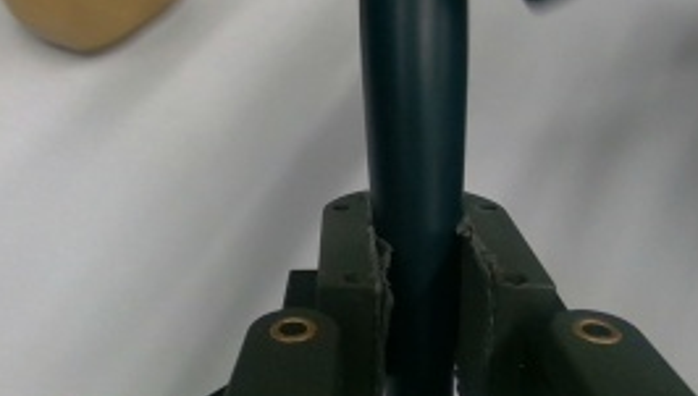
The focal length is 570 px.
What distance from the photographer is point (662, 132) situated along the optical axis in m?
0.228

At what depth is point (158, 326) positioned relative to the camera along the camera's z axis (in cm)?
18.7

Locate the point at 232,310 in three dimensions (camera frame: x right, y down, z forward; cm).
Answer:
(-3.9, 3.8, 19.0)

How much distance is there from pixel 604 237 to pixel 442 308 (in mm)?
141

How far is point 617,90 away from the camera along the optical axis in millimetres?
238

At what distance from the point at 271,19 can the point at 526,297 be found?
0.216 metres

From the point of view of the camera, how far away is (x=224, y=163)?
219 mm

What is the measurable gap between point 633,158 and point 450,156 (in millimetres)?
168

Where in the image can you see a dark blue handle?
[413,87]

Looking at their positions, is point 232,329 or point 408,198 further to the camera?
point 232,329

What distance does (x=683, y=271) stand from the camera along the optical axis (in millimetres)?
197

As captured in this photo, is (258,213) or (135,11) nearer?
(258,213)

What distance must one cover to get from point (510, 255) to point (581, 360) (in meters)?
0.020

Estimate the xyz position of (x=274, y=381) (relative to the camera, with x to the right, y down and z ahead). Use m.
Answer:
(-0.008, 0.020, 0.061)

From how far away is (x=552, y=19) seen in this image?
26.0cm

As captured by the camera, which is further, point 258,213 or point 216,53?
point 216,53

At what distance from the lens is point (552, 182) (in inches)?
8.48

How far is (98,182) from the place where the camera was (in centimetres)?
21.5
